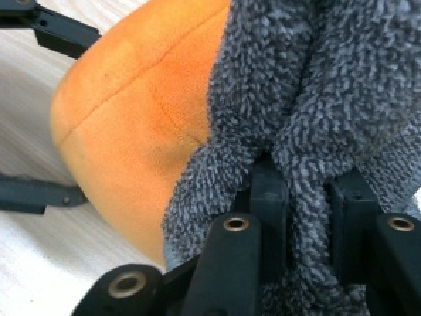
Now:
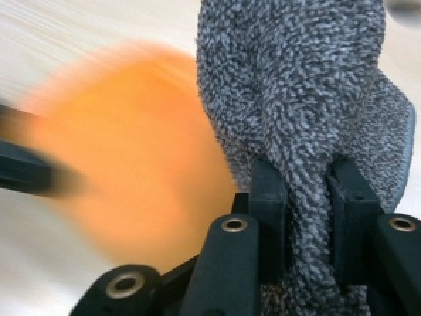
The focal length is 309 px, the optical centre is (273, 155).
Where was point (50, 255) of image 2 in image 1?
[35, 220]
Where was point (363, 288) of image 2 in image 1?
on the gripper
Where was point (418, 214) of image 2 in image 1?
out of view
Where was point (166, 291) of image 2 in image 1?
on the gripper
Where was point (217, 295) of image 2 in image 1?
on the gripper
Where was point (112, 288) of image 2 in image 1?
on the gripper
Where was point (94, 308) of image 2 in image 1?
on the gripper
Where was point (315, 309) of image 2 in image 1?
on the gripper
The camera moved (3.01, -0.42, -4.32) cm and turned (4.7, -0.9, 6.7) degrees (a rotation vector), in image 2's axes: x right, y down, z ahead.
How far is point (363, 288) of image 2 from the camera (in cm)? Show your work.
Match in image 1: it moves with the camera, so can't triangulate
Depth by eye ≈ 8.2 cm
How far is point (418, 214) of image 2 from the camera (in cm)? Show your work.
Match in image 1: out of view, so can't triangulate
Depth by eye ≈ 23.0 cm
